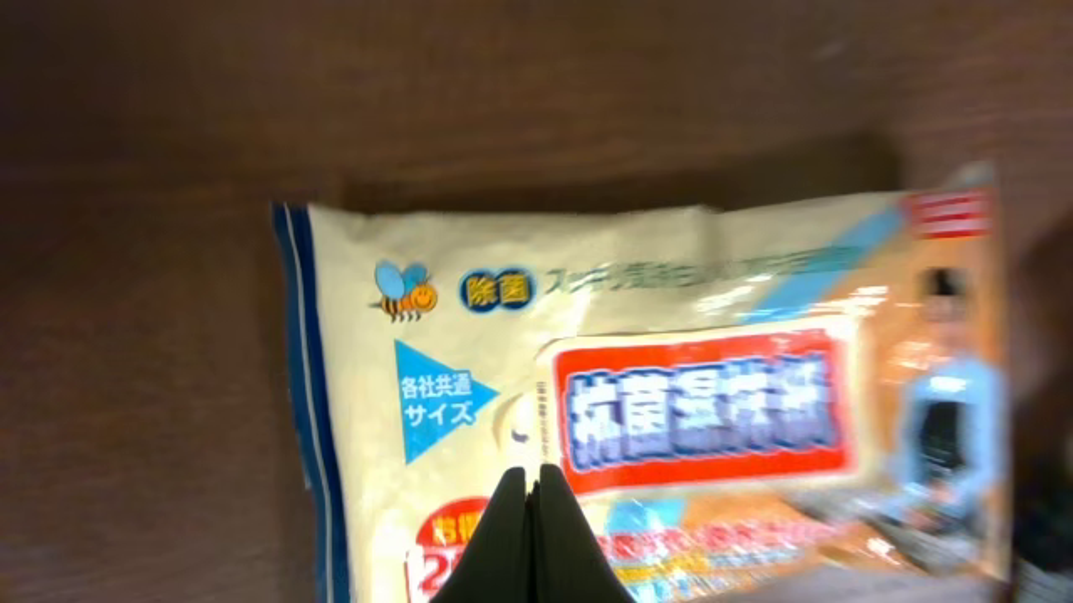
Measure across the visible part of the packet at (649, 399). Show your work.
Physical size ≈ 21.1 cm
Opposite edges: (295, 409), (1002, 391)
Size in the image = √((1002 - 295)² + (409 - 391)²) = 707 px
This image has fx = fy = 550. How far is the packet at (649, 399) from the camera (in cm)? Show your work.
Distance = focal length · physical size / size in the image = 550 · 21.1 / 707 = 16.4 cm
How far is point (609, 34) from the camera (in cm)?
18.4
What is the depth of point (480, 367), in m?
0.150
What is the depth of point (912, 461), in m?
0.161
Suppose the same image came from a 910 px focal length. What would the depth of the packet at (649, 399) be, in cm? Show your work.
Distance = focal length · physical size / size in the image = 910 · 21.1 / 707 = 27.2 cm
